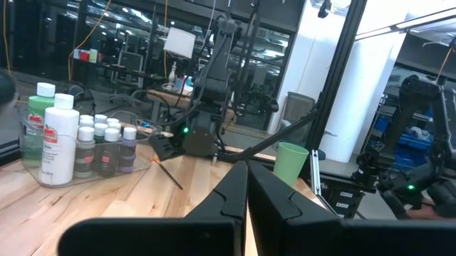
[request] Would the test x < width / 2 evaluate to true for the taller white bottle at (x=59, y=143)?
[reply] yes
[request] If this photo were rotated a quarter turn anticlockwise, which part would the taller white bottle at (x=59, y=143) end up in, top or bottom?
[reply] bottom
